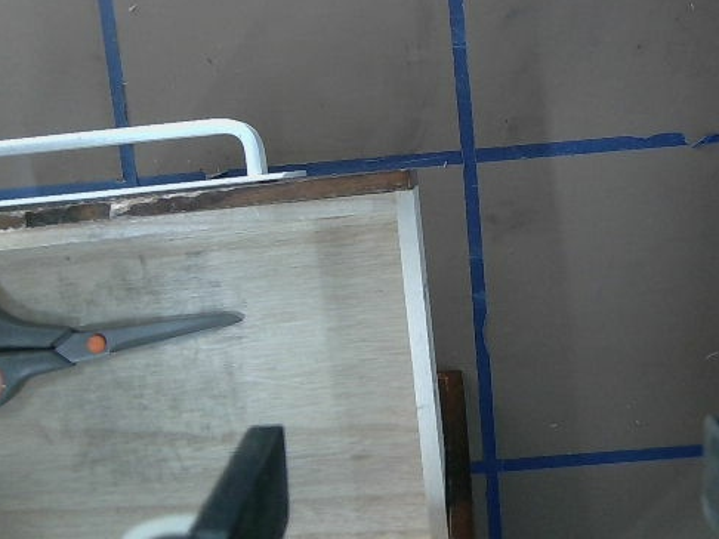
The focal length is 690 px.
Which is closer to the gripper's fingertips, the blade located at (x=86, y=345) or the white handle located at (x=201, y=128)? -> white handle
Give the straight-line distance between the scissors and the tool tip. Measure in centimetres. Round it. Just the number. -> 34
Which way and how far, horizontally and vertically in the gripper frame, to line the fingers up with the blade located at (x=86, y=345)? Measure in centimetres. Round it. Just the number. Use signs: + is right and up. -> [-21, -5]
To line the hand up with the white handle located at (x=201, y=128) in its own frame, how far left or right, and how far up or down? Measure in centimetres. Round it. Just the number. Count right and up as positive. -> [-13, 7]
